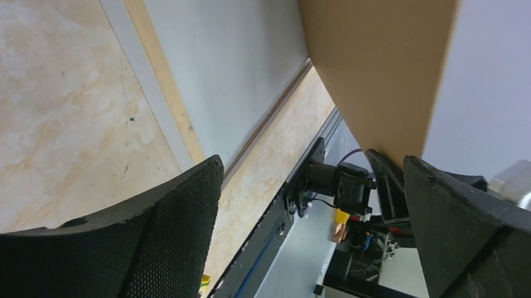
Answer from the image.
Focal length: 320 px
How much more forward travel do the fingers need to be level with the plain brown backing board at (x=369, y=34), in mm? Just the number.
164
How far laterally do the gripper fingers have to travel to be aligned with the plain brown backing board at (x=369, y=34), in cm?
right by 5.0
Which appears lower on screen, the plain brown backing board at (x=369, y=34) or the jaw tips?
the jaw tips
